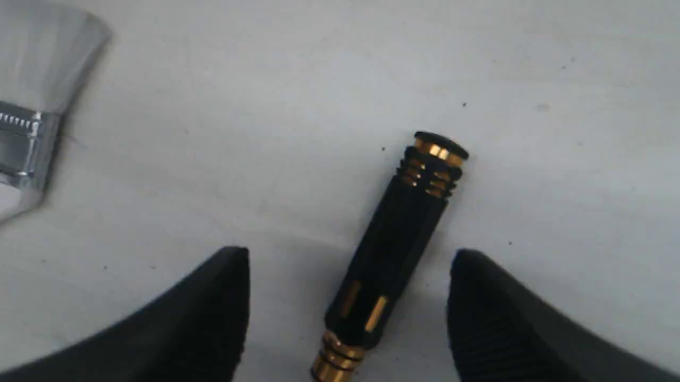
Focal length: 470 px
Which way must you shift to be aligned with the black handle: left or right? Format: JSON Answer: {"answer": "right"}
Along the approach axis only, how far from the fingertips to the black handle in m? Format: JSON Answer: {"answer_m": 0.02}
